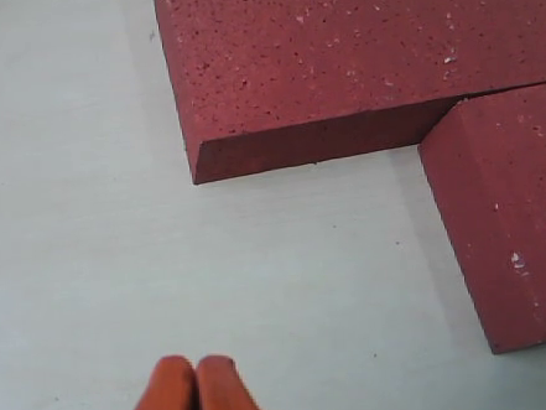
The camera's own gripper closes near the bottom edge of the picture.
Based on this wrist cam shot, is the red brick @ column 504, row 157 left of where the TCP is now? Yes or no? no
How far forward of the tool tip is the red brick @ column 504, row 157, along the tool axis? 189 mm
